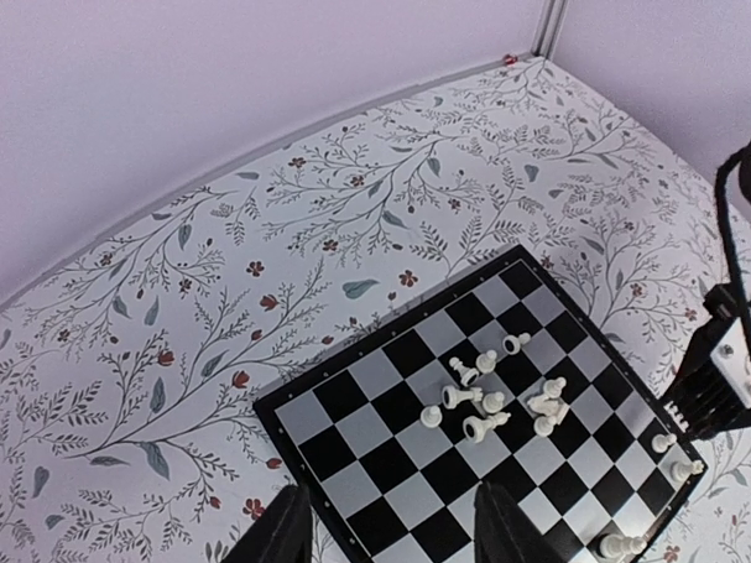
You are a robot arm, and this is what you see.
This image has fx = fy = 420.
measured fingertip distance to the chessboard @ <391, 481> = 20.2cm
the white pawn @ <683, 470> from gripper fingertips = 32.5cm
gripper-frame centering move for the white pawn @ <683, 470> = 24.7cm right / 17.1cm down
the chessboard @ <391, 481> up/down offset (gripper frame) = 15.4cm down
